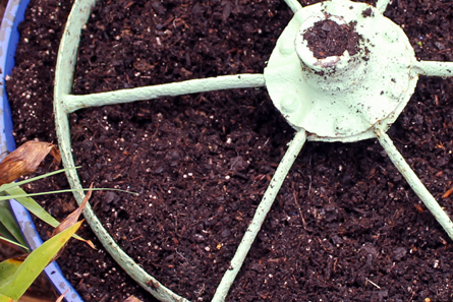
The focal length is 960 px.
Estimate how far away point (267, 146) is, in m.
0.843
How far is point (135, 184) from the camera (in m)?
0.820
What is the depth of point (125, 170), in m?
0.821
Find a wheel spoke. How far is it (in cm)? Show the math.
Pixel: (162, 92)
Opposite edges: (62, 104), (265, 79)
Size in pixels = sqrt((265 - 62)^2 + (104 - 79)^2) = 205 px
Actual size ≈ 17.0 cm
Depth = focal length * actual size / size in pixels = 960 * 17.0 / 205 = 79.6 cm
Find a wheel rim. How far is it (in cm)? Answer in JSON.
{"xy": [343, 71], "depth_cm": 76.1}
